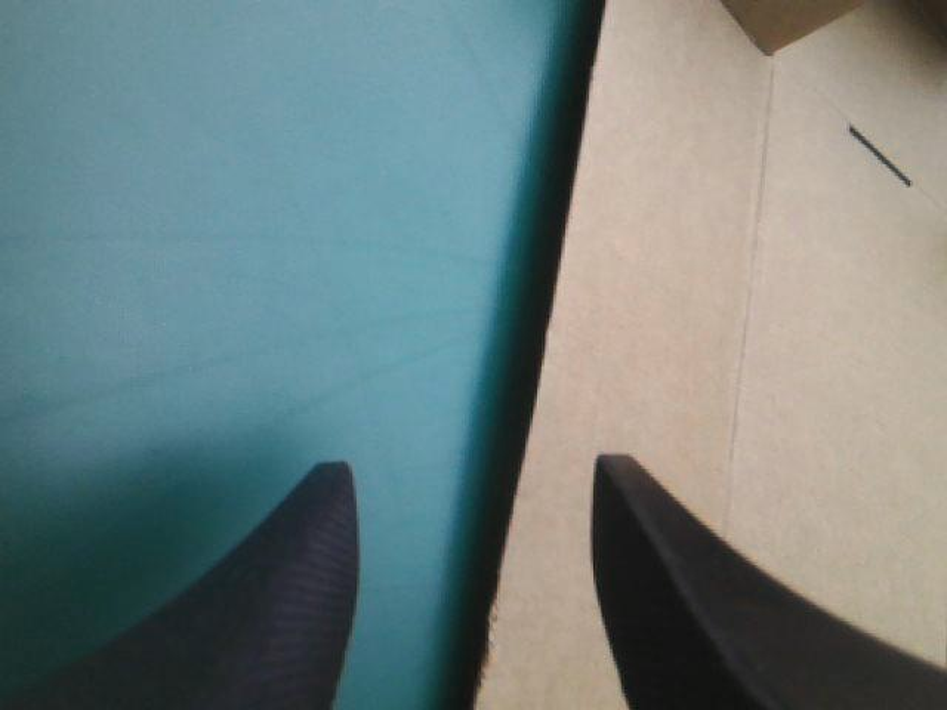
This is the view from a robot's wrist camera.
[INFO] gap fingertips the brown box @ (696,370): 5.9 in.
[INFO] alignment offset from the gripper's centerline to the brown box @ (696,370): 3.0 in right, 1.3 in down.
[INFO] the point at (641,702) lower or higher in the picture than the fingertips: Lower.
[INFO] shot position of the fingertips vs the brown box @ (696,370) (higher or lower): Lower.
